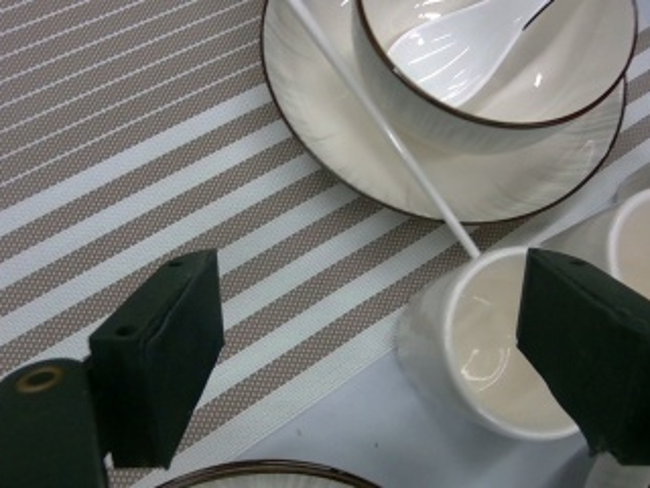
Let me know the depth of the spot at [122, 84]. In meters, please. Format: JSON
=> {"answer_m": 0.226}
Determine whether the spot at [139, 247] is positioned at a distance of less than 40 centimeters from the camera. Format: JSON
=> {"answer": true}
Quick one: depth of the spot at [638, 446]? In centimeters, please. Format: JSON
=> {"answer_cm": 7.1}
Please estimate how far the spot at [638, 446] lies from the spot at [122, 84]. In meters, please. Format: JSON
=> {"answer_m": 0.247}
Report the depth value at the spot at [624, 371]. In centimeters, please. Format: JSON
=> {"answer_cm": 7.0}
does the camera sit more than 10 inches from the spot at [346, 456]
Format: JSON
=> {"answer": false}
